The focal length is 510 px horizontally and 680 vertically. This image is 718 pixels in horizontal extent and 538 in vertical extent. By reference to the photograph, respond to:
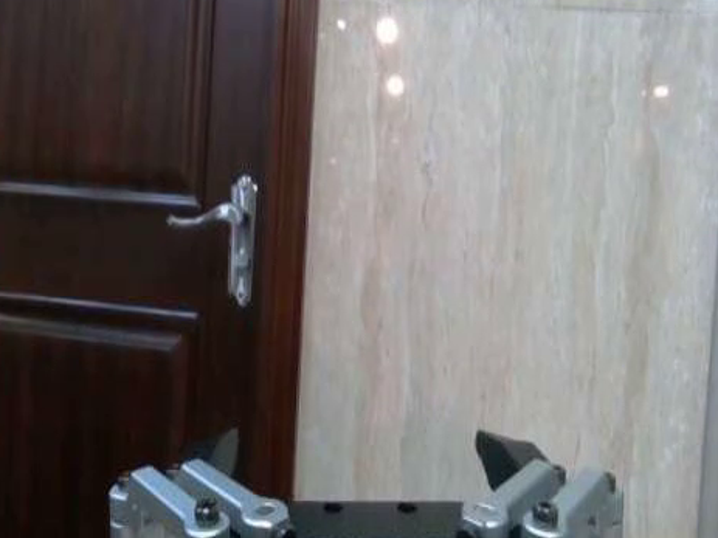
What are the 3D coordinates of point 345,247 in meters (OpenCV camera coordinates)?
(-0.018, -0.022, 0.661)

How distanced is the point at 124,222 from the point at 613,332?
2.354ft

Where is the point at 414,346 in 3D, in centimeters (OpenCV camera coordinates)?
(7.3, 7.6, 65.5)

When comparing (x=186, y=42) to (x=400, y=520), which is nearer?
(x=400, y=520)

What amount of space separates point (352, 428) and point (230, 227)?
30.1 centimetres

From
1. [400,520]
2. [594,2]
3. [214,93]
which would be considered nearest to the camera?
[400,520]

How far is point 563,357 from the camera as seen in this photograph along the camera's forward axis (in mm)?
645

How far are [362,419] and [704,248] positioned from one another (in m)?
0.453

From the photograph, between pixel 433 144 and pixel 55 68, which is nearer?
pixel 433 144

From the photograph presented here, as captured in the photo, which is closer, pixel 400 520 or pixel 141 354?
pixel 400 520

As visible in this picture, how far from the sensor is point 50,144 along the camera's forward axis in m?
0.793

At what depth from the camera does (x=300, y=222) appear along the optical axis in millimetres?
644

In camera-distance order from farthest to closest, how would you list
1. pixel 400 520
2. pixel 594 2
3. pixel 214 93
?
pixel 214 93
pixel 594 2
pixel 400 520

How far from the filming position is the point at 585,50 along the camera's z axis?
2.105ft

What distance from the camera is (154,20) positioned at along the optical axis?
78.0 centimetres

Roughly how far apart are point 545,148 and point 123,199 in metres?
0.629

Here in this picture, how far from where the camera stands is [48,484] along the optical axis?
31.29 inches

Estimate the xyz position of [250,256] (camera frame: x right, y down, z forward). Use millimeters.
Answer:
(-165, -14, 753)

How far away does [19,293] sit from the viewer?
796mm

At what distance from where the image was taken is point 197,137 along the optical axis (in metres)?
0.774

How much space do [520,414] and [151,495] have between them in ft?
1.890

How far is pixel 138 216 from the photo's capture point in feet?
2.564

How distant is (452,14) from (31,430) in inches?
31.92
